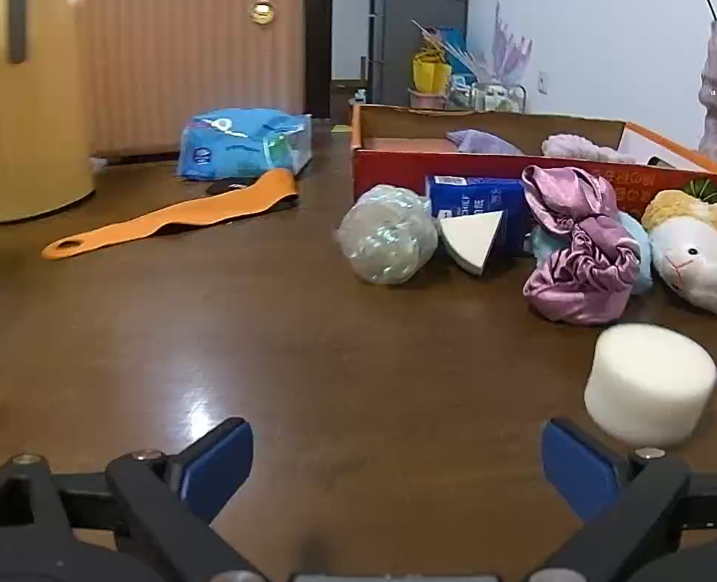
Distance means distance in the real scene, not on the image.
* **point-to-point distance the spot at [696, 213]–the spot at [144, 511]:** 39.8 cm
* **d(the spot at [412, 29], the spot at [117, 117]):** 279.0 cm
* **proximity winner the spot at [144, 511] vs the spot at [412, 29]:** the spot at [144, 511]
